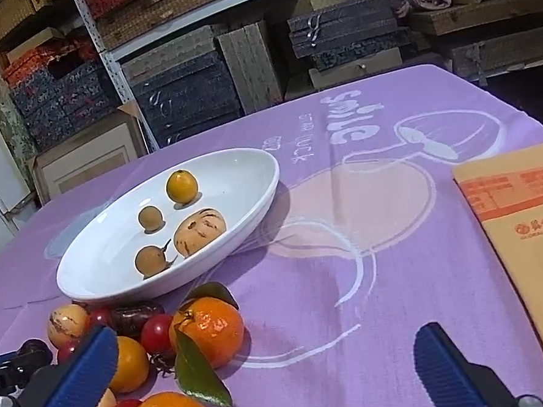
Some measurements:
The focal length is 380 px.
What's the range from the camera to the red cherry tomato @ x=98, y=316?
roughly 27.5 centimeters

